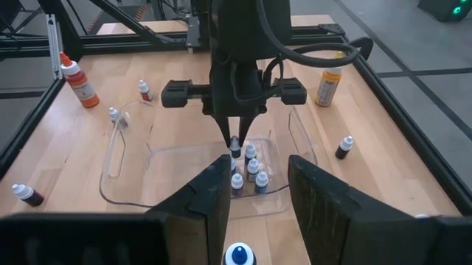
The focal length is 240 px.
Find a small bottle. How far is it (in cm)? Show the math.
Position in the image: (25, 192)
Endpoints: (13, 184), (40, 203)
Apparent size = sqrt((40 - 13)**2 + (203 - 184)**2) = 33 px
Physical size ~ 4.5 cm
Distance = focal length * physical size / apparent size = 240 * 4.5 / 33 = 32.7 cm
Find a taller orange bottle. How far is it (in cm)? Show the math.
Position in the image: (74, 74)
Endpoints: (59, 53), (94, 105)
Apparent size = sqrt((94 - 59)**2 + (105 - 53)**2) = 63 px
Physical size ~ 11.6 cm
Distance = focal length * physical size / apparent size = 240 * 11.6 / 63 = 44.2 cm
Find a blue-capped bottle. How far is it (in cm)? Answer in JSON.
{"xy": [241, 253], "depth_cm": 22.9}
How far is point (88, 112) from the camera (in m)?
0.49
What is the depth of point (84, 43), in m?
0.64
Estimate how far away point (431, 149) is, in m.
0.41
